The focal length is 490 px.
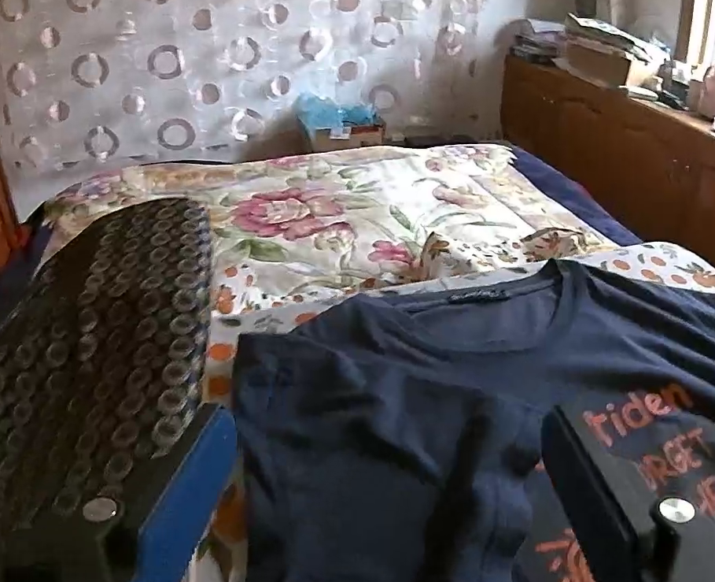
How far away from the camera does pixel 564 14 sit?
1.998 meters

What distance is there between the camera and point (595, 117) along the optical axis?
1.655 meters

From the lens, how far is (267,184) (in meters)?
1.240

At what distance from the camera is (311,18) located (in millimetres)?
1738

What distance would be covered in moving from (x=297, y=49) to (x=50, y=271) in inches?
69.08

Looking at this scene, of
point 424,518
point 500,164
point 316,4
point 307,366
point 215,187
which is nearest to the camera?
point 424,518

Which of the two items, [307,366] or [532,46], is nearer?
[307,366]

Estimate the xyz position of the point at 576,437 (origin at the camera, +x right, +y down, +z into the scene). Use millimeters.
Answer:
(44, 30, 88)

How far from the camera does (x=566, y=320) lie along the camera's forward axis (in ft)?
1.229

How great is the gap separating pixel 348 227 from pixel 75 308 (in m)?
0.796

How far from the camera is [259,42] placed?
5.666 feet

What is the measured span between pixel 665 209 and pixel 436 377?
5.052ft

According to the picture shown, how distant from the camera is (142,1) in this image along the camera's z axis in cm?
148.2

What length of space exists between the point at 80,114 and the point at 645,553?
2.087 meters

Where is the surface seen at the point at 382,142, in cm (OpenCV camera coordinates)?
(9.6, -58.7, 187.4)

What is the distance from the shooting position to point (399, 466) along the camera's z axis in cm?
26.3

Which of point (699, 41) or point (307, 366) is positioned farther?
point (699, 41)

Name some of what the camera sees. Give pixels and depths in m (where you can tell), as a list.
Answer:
- bed (400, 217): 1.091 m
- low wooden cabinet (676, 154): 1.338 m
- cardboard box (355, 139)
